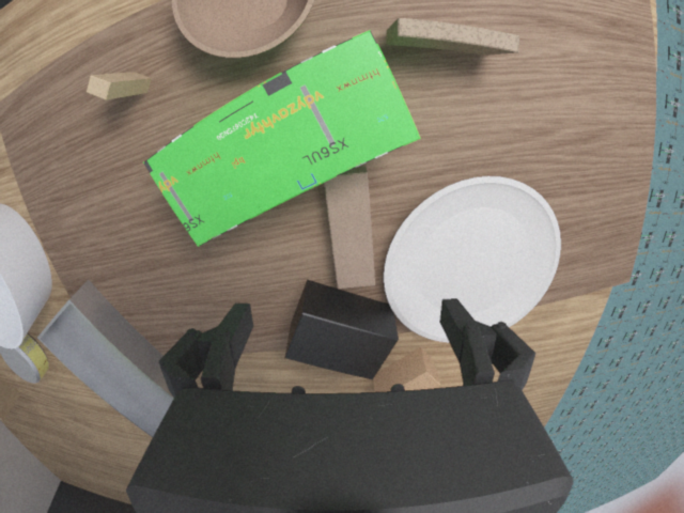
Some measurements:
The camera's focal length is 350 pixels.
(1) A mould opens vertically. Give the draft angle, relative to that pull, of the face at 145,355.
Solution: 0°.
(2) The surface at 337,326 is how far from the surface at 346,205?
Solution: 9.0 cm.
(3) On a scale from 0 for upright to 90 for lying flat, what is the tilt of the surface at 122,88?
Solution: 0°.
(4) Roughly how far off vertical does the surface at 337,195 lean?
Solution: 90°.
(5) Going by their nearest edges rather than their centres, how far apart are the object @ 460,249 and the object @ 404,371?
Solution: 2.1 cm.
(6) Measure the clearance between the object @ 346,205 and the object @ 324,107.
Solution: 0.9 cm.
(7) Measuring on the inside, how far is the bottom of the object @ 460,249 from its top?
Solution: 0.9 cm.
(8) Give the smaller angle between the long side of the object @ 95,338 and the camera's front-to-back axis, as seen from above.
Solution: 32°.
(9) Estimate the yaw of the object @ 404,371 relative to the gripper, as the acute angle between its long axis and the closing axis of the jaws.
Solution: 39°.
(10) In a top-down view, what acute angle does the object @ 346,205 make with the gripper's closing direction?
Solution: 86°.
